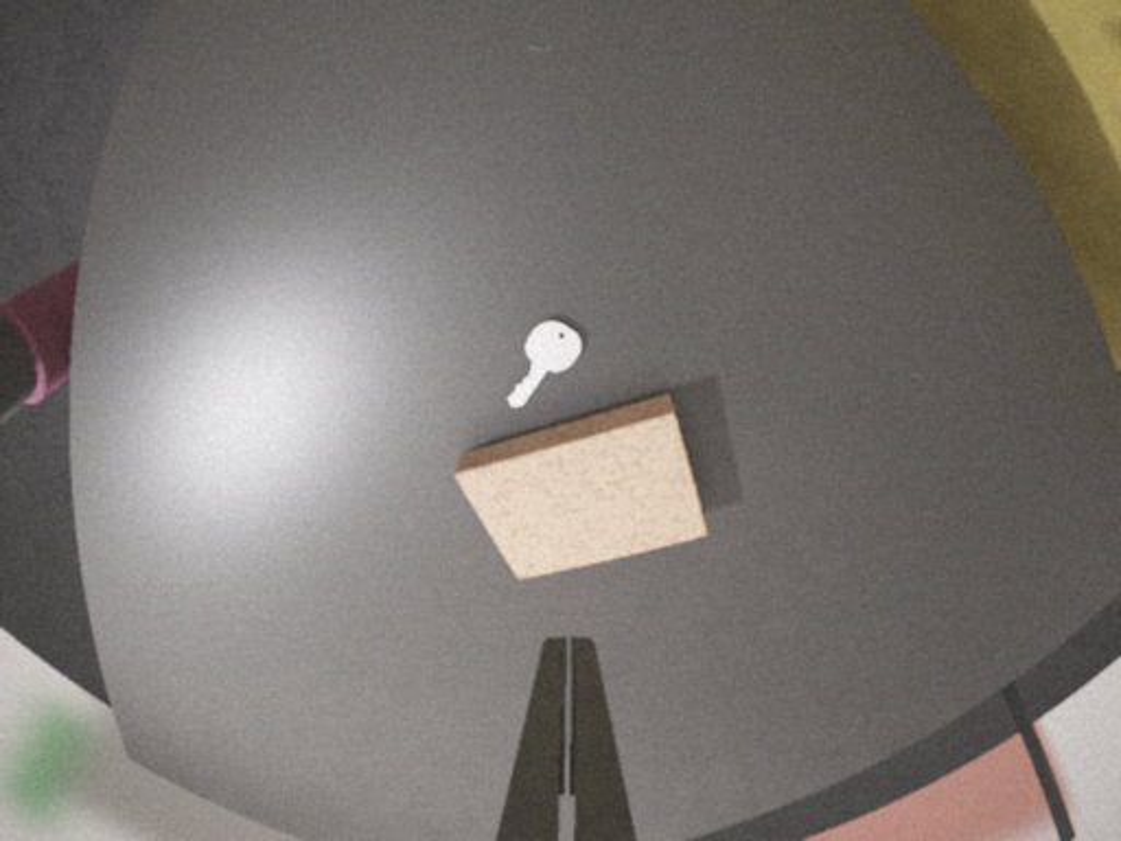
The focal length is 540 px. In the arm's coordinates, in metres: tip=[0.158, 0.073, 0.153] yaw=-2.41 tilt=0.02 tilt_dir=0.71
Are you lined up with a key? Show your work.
Key: pixel (548, 355)
Spot straight below the gripper: (576, 307)
Error right in the image ≈ -0.014 m
Error up in the image ≈ -0.026 m
Image right, in the arm's axes = (cos(yaw), sin(yaw)) = (cos(-2.41), sin(-2.41)) = (-0.744, -0.668)
Image up, in the arm's axes = (-sin(yaw), cos(yaw)) = (0.668, -0.744)
Move = error right × image right + error up × image up = -0.014 × (-0.744, -0.668) + (-0.026) × (0.668, -0.744) = (-0.007, 0.029) m
New position = tip + move = (0.158, 0.073) + (-0.007, 0.029) = (0.151, 0.102) m
Length of the move = √((-0.007)² + 0.029²) = 0.030 m
Lined up (within 0.02 m)? 0.030 ≥ 0.02, so no
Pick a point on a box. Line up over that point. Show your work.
Box: pixel (585, 489)
Spot straight below the gripper: (576, 307)
Error right in the image ≈ 0.006 m
Error up in the image ≈ -0.102 m
Image right, in the arm's axes = (cos(yaw), sin(yaw)) = (cos(-2.41), sin(-2.41)) = (-0.744, -0.668)
Image up, in the arm's axes = (-sin(yaw), cos(yaw)) = (0.668, -0.744)
Move = error right × image right + error up × image up = 0.006 × (-0.744, -0.668) + (-0.102) × (0.668, -0.744) = (-0.073, 0.072) m
New position = tip + move = (0.158, 0.073) + (-0.073, 0.072) = (0.085, 0.145) m
Length of the move = √((-0.073)² + 0.072²) = 0.103 m
Lined up already (within 0.02 m)? 0.103 ≥ 0.02, so no
